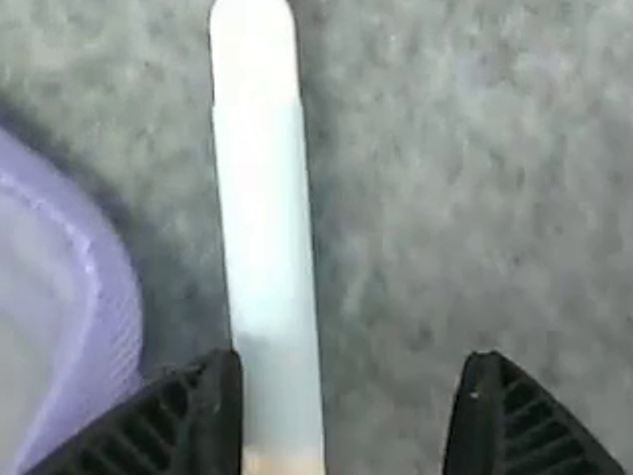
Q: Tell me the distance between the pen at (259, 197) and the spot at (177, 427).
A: Approx. 33mm
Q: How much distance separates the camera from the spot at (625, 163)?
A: Approx. 132mm
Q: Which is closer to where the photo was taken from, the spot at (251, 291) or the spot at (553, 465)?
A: The spot at (553, 465)
